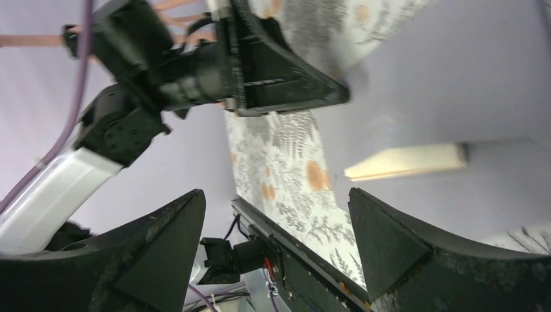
(1) How far does the camera sit from the spot at pixel (x=98, y=173)?
a: 0.08 m b: 0.31 m c: 0.16 m d: 0.04 m
Solution: b
(2) How far is the spot at pixel (x=241, y=108) from me, looking through this camera?
a: 0.24 m b: 0.14 m
Solution: a
(3) When you look at this photo, can you tell me which of the two, the spot at pixel (x=230, y=46) or the spot at pixel (x=533, y=167), is positioned farther away from the camera that took it?
a: the spot at pixel (x=533, y=167) b: the spot at pixel (x=230, y=46)
Solution: b
(4) What depth would a depth sensor at the camera report for the spot at pixel (x=373, y=143)?
a: 0.25 m b: 0.50 m
Solution: a
(5) How far does the camera sit from the spot at pixel (x=410, y=40)?
a: 0.10 m b: 0.20 m
Solution: b
(6) please estimate depth for the spot at pixel (x=130, y=281)
a: 0.08 m b: 0.25 m c: 0.14 m d: 0.04 m
Solution: a
